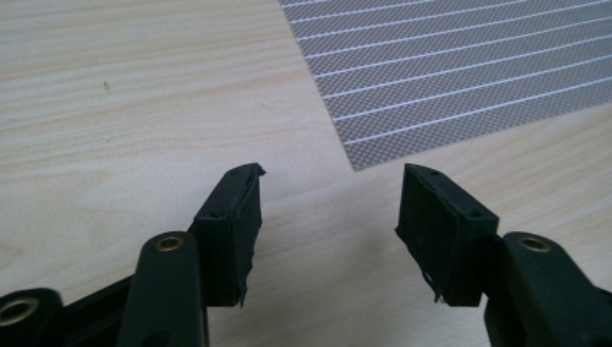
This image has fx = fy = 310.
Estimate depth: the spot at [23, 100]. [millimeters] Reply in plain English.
In camera coordinates, the spot at [23, 100] has a depth of 133 mm.
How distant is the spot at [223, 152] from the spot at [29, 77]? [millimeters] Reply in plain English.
The distance of the spot at [29, 77] from the spot at [223, 152] is about 96 mm.
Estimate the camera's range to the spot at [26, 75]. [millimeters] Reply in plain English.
From the lens, the spot at [26, 75] is about 139 mm away.
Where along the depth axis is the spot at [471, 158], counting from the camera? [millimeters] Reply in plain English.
The camera is separated from the spot at [471, 158] by 134 mm.
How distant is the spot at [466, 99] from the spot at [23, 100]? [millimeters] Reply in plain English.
As the crow flies, the spot at [23, 100] to the spot at [466, 99] is 198 mm.
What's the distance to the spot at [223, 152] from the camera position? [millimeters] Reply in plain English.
The camera is separated from the spot at [223, 152] by 128 mm.
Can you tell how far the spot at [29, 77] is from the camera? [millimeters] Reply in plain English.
The spot at [29, 77] lies at roughly 139 mm from the camera.
